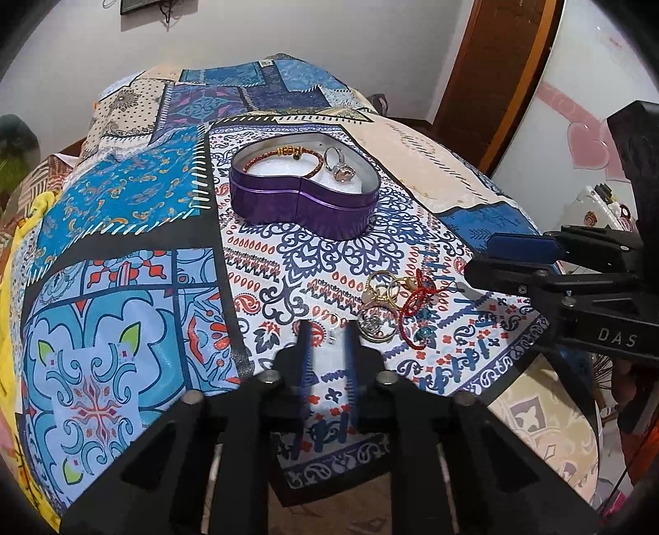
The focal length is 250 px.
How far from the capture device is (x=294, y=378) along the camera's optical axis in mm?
79

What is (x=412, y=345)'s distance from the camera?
0.119m

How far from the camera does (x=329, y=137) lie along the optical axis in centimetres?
19.6

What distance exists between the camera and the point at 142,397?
0.278ft

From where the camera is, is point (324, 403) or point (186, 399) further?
point (324, 403)

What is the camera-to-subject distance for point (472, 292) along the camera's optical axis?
0.140 metres

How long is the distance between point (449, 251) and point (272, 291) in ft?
0.394

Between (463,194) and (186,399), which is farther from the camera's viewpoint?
(463,194)

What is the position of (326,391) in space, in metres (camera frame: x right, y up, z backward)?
(-0.002, -0.055, -0.102)

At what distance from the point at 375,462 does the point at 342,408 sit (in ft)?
0.093

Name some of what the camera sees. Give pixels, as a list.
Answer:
- small silver ring (331, 319)

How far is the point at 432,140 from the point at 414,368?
373mm

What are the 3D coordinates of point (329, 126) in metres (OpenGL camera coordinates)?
(-0.002, 0.179, -0.292)

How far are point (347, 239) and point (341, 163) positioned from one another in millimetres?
59

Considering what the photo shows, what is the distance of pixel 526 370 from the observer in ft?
0.298

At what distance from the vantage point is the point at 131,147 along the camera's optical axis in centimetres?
31.1

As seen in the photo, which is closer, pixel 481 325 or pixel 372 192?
pixel 481 325

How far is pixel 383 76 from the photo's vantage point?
4.663 feet
